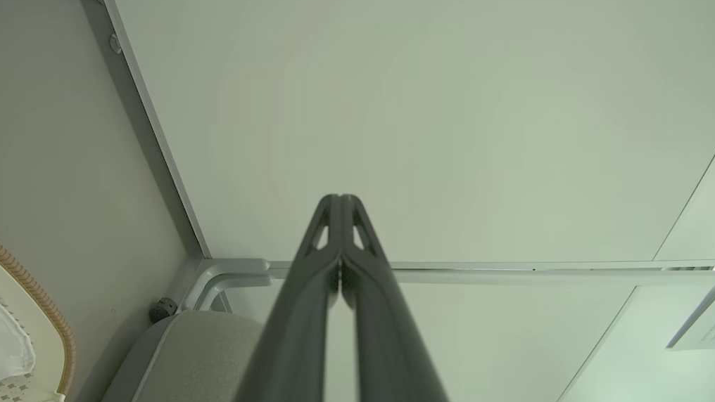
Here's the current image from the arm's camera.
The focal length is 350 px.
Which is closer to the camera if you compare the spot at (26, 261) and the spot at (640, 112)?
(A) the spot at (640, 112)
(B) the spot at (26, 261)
B

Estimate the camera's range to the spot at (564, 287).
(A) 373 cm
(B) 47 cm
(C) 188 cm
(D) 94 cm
D

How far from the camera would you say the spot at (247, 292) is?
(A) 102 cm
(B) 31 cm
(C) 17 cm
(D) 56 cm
A

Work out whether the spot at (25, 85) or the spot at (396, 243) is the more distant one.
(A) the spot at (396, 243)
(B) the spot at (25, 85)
A

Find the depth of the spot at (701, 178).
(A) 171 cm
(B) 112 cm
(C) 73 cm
C

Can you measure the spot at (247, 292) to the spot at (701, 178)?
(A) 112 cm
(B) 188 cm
A

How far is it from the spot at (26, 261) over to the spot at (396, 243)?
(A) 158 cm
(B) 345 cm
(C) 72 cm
C

